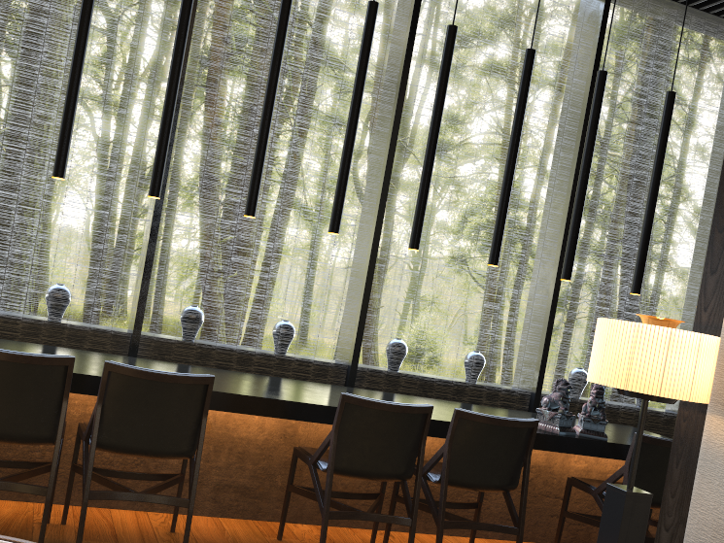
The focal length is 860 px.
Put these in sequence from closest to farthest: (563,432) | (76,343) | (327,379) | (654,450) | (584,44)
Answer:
(654,450) → (563,432) → (76,343) → (327,379) → (584,44)

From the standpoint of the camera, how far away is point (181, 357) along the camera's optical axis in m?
5.60

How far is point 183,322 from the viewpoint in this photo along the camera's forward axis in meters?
5.60

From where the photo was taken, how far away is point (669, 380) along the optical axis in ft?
8.45

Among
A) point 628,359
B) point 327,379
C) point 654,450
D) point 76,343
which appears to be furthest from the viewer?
point 327,379

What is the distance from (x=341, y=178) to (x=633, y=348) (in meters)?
2.35

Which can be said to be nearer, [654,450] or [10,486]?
[10,486]

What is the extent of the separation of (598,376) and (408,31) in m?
3.91

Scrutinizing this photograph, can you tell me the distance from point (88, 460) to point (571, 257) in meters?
3.03

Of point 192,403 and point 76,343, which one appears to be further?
point 76,343

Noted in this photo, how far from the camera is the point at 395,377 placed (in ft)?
20.1

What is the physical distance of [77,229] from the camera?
536 cm

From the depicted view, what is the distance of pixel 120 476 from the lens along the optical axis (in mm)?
3870

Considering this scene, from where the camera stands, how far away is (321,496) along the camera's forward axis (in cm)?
385

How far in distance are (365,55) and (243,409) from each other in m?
1.99

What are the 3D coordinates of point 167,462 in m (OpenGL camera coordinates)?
(-0.99, -0.98, -4.34)

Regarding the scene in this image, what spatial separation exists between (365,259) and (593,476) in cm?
208

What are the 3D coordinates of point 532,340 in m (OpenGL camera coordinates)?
(1.31, -0.53, -6.64)

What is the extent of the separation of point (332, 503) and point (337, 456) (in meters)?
0.30

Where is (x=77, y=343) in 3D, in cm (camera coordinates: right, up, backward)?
(-180, -45, -538)

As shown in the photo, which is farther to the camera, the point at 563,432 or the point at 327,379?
the point at 327,379

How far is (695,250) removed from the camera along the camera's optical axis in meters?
7.33

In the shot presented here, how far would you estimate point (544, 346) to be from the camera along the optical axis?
6.48 meters
